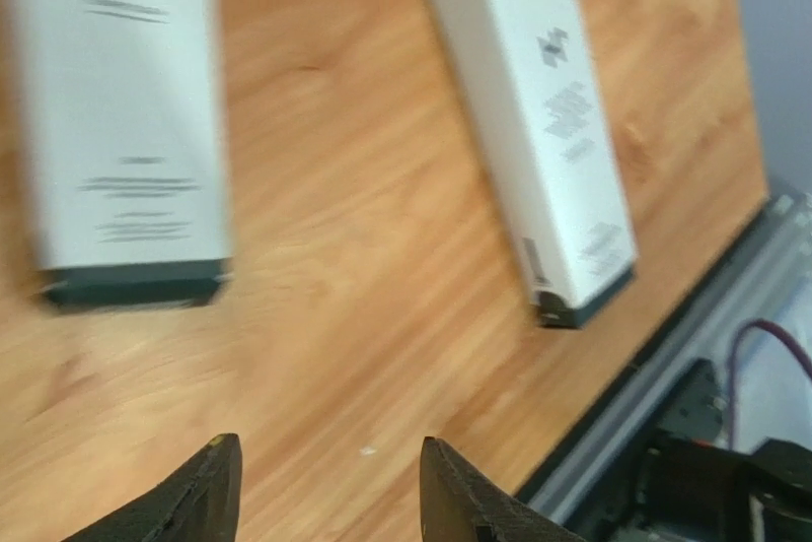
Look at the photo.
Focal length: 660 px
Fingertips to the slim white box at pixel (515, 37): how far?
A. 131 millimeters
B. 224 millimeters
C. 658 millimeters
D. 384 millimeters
B. 224 millimeters
